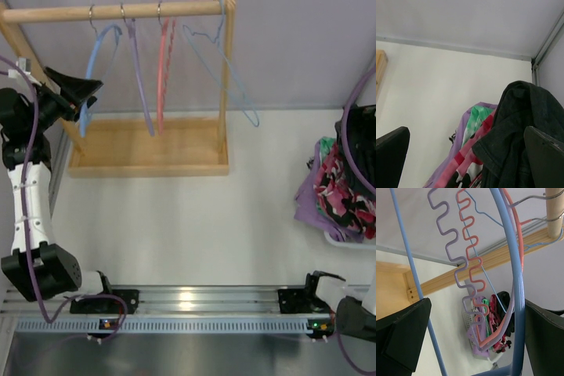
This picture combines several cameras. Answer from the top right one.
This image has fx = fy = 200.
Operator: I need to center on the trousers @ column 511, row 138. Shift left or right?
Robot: right
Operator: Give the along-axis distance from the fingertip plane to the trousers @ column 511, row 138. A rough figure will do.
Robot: 7 centimetres
